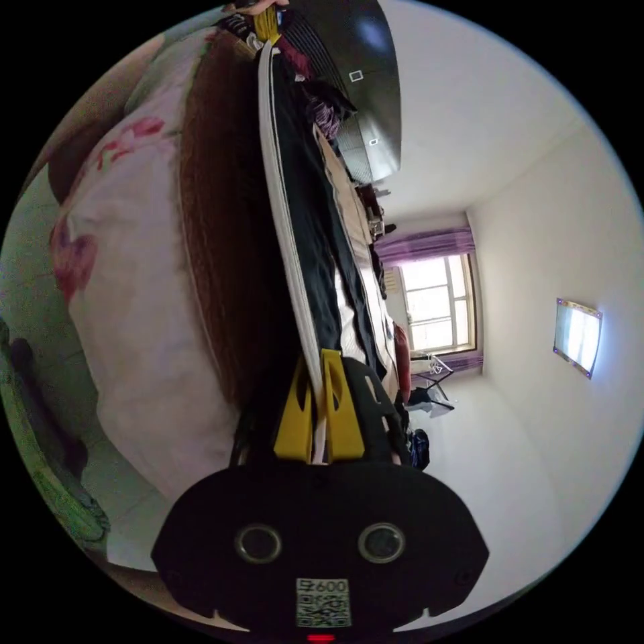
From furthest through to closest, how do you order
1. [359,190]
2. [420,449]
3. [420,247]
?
1. [420,247]
2. [359,190]
3. [420,449]

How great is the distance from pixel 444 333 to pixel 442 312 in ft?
2.161

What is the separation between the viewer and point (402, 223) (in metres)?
4.361

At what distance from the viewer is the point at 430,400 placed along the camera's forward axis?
130.09 inches

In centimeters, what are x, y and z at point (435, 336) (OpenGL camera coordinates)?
(380.0, -17.5, -544.3)

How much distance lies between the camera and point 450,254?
4.229 metres

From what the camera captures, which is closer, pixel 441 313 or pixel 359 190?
pixel 359 190

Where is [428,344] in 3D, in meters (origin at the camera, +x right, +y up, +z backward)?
(3.637, -0.440, -5.594)

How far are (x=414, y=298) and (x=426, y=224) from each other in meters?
2.219

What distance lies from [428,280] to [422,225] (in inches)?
64.00

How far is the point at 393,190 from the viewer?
260.3 centimetres

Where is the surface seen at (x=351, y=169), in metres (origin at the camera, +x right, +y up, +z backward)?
(0.423, 1.995, -1.824)

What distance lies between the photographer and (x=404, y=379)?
2.131 metres

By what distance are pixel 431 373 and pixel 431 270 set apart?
2986mm

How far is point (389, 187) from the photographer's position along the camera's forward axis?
2.495m

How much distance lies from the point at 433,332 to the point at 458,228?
10.643ft

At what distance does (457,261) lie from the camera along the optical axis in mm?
4370

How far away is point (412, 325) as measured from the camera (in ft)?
18.475

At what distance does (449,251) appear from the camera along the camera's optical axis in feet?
13.795

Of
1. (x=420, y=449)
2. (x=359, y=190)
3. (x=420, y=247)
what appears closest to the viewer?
(x=420, y=449)

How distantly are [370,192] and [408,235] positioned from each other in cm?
254.2

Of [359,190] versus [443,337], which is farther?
[443,337]

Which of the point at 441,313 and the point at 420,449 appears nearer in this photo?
the point at 420,449
